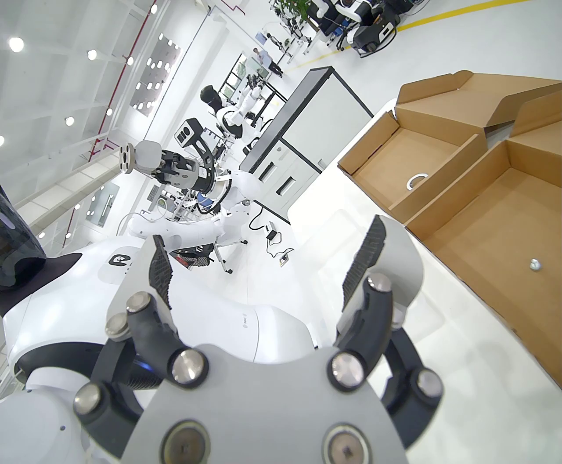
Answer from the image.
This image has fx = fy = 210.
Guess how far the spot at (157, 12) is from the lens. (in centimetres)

The spot at (157, 12) sits about 453.6 centimetres away.

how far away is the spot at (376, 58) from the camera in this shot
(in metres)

It's roughly 2.533 metres from the lens.

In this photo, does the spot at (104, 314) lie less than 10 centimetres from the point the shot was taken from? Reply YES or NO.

NO.

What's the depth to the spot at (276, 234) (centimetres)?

Estimated at 254.6 centimetres.

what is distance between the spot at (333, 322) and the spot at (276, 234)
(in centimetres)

Around 205.8 centimetres.

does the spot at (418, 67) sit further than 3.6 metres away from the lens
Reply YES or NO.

NO.

